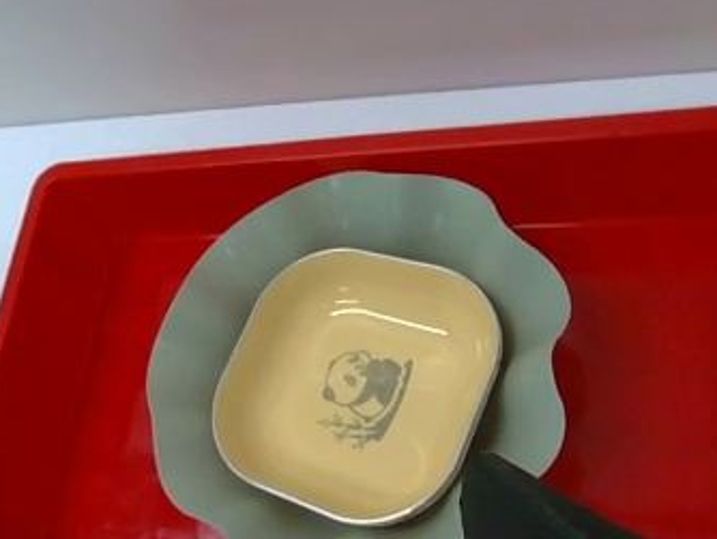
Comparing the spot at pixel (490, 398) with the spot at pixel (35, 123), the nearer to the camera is the spot at pixel (490, 398).
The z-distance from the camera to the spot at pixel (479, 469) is 5.5in.
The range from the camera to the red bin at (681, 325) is 17.8in.
